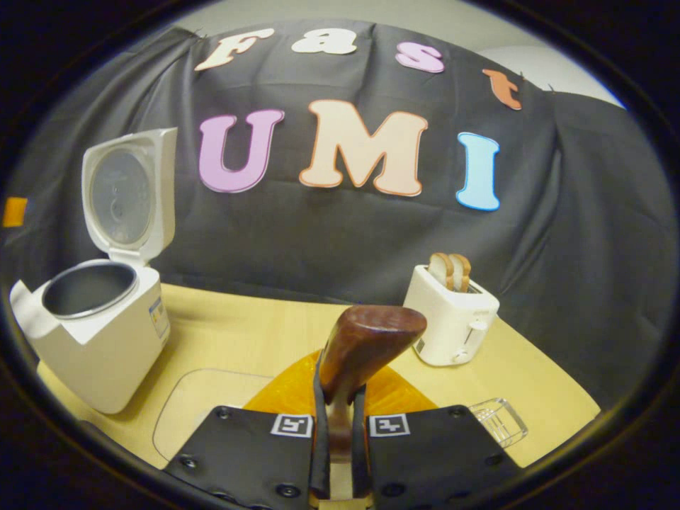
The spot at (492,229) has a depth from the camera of 62 centimeters.
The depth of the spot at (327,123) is 54 centimeters.
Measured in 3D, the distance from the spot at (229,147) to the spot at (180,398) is 71 centimeters.
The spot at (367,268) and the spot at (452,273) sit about 31 centimeters from each other.
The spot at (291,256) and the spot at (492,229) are 65 centimeters apart.
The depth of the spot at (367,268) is 67 centimeters.
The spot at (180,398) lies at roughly 19 centimeters from the camera.
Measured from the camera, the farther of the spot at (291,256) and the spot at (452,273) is the spot at (291,256).
